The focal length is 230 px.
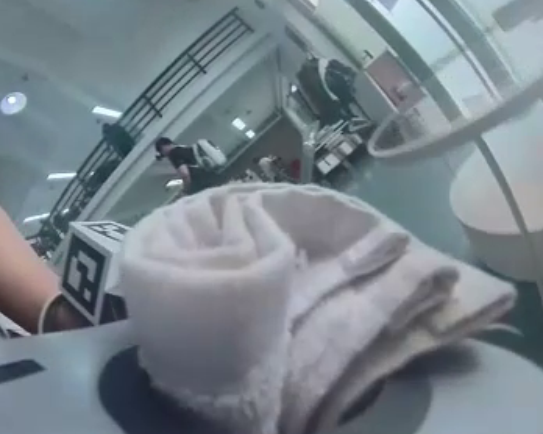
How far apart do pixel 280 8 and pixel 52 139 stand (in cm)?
624.7

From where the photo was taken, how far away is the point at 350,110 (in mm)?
2824

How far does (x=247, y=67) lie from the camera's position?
387.8 centimetres

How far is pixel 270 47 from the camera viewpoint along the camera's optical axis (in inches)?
148.48

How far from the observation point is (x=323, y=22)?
264.2 cm

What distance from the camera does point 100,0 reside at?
2.786 metres

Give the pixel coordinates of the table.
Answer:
(498, 102)

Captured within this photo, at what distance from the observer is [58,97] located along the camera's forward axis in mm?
3926

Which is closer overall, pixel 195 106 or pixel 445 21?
pixel 445 21

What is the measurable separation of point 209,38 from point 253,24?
966 mm

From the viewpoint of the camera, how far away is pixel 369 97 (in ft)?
7.858

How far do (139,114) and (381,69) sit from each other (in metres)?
4.717

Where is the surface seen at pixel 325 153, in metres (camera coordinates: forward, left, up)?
(2.749, -0.661, 0.760)

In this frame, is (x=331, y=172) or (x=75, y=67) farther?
(x=75, y=67)

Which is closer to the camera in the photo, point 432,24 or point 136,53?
point 432,24

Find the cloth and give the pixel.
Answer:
[270, 291]

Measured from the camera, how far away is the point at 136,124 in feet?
14.511

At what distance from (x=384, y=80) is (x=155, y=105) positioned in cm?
440.6

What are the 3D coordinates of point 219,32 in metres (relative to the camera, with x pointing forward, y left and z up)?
(3.902, 1.086, 3.799)
